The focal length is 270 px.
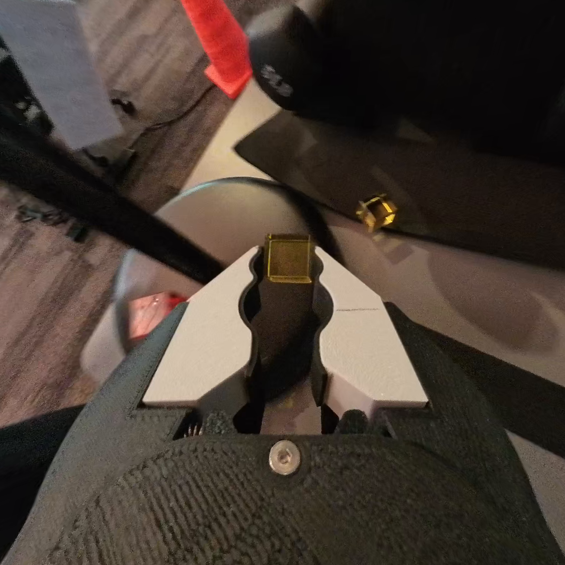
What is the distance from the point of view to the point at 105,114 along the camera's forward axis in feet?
3.79

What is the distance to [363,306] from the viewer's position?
0.302 ft

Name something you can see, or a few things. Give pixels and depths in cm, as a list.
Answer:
- table (450, 282): 23.6 cm
- yellow cube (288, 261): 14.3 cm

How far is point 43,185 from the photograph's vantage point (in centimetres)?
11.5

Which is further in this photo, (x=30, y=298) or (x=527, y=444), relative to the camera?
(x=30, y=298)

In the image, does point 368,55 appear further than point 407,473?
Yes

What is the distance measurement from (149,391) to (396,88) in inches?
12.12

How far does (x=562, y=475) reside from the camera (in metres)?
0.18

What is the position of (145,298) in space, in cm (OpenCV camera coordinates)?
(-8.2, 0.9, 16.3)

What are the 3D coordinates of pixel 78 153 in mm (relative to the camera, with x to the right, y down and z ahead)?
(-1190, -759, 1551)

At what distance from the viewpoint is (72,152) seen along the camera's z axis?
1.56 metres

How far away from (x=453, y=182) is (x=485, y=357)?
0.16 metres

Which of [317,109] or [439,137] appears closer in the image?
[439,137]

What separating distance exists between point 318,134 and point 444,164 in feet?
0.46

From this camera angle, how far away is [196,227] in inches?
10.95

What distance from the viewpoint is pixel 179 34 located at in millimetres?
1684

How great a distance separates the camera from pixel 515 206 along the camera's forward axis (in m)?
0.23

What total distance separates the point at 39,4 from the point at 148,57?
96.8 cm
